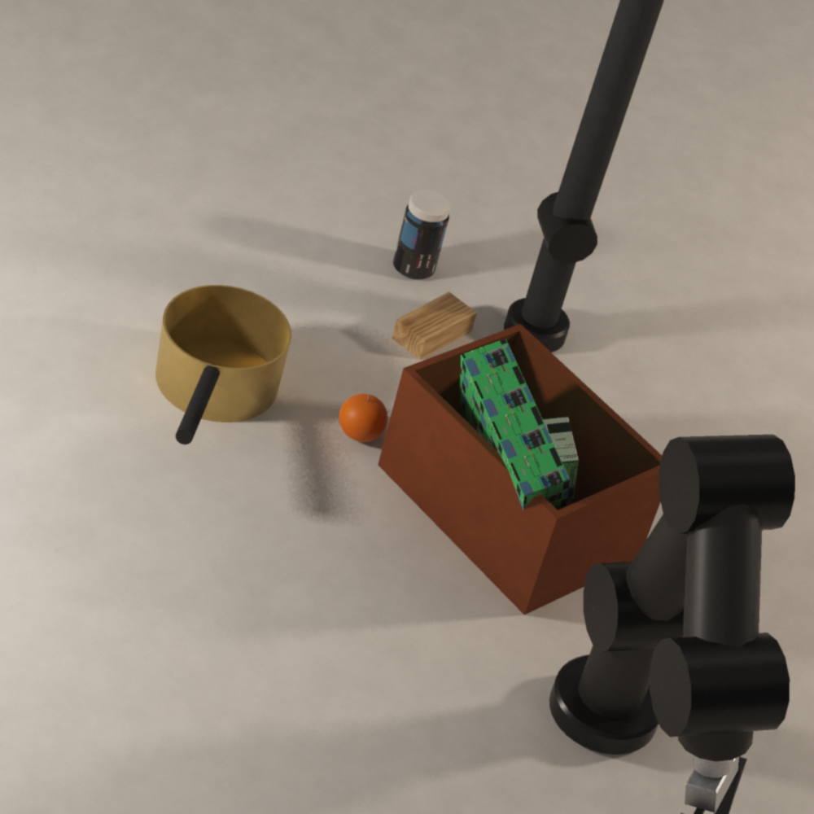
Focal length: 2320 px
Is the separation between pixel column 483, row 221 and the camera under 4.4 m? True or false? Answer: true
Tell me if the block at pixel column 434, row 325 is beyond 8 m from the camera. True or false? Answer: false
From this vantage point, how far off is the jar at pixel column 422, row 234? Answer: 3.28 m
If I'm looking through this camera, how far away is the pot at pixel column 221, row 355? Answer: 3.13 m
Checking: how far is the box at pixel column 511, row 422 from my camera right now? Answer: 2.82 m
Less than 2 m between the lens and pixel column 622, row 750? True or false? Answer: false
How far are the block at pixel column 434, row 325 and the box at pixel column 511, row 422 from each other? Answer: 0.43 m
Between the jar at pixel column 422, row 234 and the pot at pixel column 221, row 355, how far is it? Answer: 0.36 m
